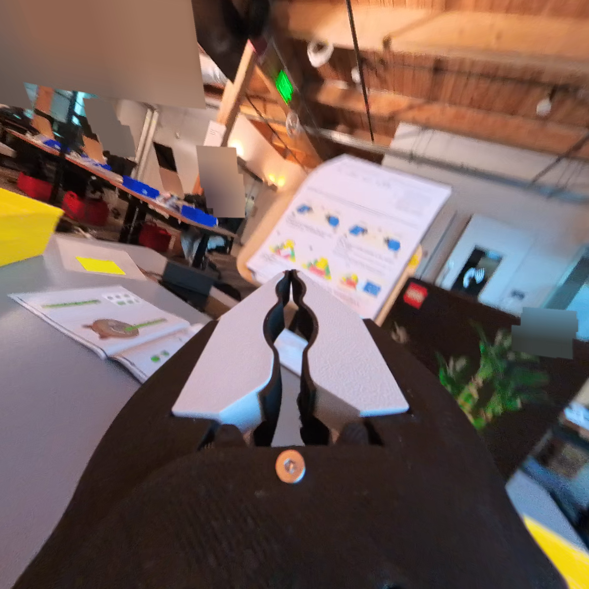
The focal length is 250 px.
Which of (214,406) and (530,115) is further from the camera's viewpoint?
(530,115)

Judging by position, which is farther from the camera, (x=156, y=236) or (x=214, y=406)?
(x=156, y=236)

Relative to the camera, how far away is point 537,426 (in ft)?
0.715

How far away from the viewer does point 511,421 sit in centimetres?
23.1

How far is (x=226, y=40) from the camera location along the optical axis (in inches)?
109.82

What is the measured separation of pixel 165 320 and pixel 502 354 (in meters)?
0.505

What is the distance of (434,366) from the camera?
0.291m

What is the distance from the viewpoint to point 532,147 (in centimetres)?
313.9

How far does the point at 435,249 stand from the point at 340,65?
307.3 cm

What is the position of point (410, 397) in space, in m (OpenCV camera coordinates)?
(0.032, 0.028, 0.067)

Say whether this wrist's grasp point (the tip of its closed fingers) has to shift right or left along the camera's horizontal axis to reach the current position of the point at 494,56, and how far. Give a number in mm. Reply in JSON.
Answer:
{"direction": "right", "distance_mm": 1822}

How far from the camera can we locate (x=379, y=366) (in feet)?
0.251

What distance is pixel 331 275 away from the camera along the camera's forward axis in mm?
487

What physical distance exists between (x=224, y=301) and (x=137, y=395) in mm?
657

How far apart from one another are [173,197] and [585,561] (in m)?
2.926

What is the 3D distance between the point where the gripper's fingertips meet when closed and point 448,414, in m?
0.108

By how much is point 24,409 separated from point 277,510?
317mm

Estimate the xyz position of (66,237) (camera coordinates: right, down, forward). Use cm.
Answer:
(-61.0, -15.2, 66.0)

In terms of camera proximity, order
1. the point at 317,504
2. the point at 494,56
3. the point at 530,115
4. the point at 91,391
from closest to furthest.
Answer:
the point at 317,504 → the point at 91,391 → the point at 494,56 → the point at 530,115

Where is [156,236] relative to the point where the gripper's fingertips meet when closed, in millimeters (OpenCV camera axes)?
(-1884, -777, 3225)

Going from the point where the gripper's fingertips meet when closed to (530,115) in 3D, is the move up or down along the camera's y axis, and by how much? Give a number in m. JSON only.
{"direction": "up", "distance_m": 2.176}

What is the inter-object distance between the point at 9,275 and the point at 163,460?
1.859 feet

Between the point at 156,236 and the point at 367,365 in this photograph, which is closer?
the point at 367,365

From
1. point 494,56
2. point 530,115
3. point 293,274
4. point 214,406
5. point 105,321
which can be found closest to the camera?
point 214,406

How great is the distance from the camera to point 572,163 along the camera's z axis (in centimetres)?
332.3

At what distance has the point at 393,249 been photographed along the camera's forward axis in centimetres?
46.8

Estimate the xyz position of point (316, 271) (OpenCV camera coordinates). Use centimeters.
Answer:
(4.4, -4.7, 49.8)
